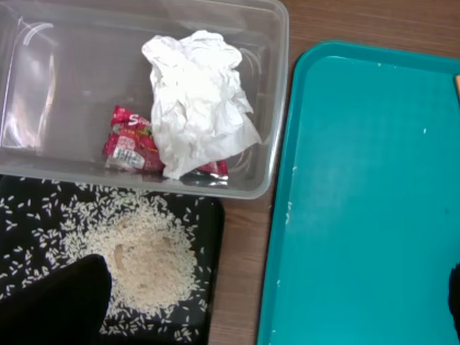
Q1. Quick one: depth of the white tissue?
Options: 14.8 in | 1.4 in | 3.1 in | 6.7 in
A1. 14.8 in

Q2. i wonder if the white tissue is wider than 2 in
Options: Yes | No
A2. Yes

Q3. Tell me the distance from the viewpoint to the red wrapper at <130, 151>.
Options: 14.8 in | 46.8 in | 21.7 in | 31.9 in
A3. 14.8 in

